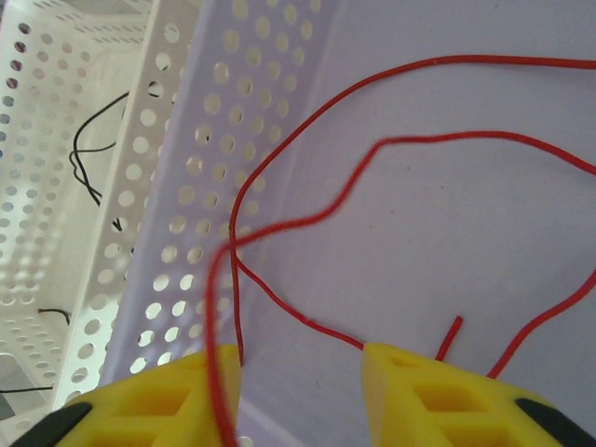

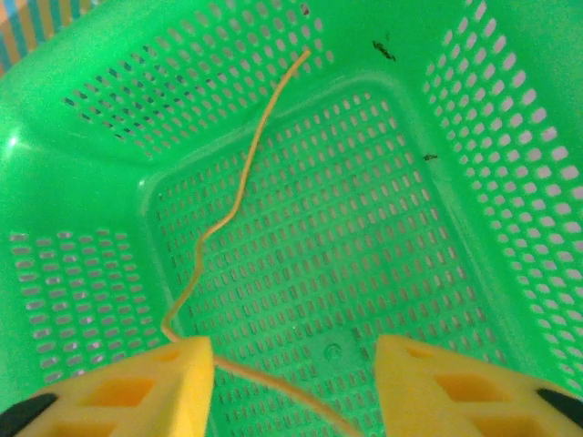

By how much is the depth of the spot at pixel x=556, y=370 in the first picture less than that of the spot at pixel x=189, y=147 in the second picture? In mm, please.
93 mm
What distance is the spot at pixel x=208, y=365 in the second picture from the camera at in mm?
~90 mm
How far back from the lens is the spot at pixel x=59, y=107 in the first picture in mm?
~326 mm
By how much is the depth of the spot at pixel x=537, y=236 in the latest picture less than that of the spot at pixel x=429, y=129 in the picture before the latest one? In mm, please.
29 mm
